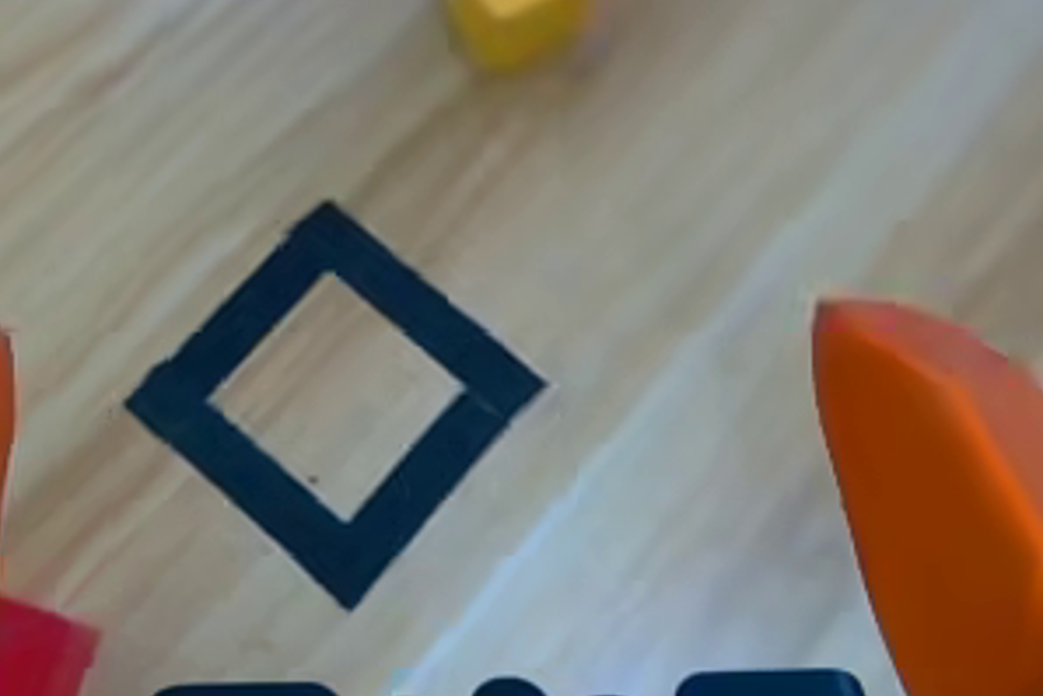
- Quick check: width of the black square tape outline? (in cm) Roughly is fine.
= 10
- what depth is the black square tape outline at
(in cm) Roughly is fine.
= 47
